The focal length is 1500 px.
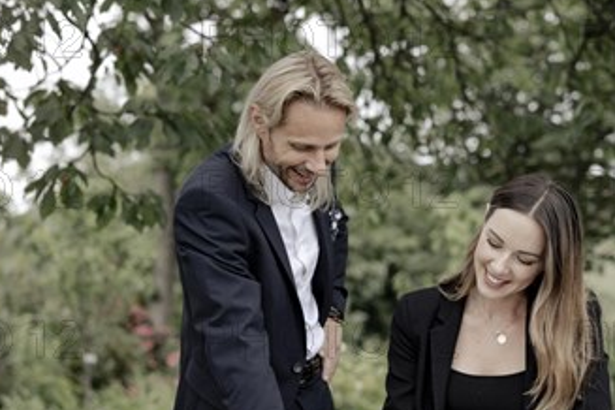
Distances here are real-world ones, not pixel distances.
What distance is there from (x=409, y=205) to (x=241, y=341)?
9.27 metres

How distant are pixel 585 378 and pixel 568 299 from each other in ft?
0.63

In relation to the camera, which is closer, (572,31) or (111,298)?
(572,31)

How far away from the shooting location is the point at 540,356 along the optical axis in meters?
3.44

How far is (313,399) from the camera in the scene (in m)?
3.55

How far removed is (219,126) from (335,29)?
185cm

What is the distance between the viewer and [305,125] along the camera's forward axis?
326cm

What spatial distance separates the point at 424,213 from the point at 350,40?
5.52 metres

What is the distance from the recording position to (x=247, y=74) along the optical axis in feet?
18.3

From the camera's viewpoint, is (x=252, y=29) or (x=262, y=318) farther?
(x=252, y=29)

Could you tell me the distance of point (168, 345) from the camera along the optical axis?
11.8 m

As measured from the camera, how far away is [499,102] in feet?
25.4

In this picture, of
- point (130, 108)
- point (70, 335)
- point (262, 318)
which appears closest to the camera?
point (262, 318)

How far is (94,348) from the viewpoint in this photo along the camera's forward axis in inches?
442

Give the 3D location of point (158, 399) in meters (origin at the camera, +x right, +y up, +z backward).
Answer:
(-1.04, -1.36, -10.55)

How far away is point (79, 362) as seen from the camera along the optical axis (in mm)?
11132

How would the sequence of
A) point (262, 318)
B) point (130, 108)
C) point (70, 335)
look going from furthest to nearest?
point (70, 335) → point (130, 108) → point (262, 318)

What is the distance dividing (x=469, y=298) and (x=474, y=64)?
5091 mm

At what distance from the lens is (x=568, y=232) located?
347 cm

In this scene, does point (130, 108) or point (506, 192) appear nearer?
point (506, 192)

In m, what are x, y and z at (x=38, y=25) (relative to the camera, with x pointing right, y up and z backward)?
(-0.84, 0.56, -4.78)

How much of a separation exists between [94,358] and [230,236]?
771 cm

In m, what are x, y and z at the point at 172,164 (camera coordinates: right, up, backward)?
(-0.85, 0.25, -9.47)
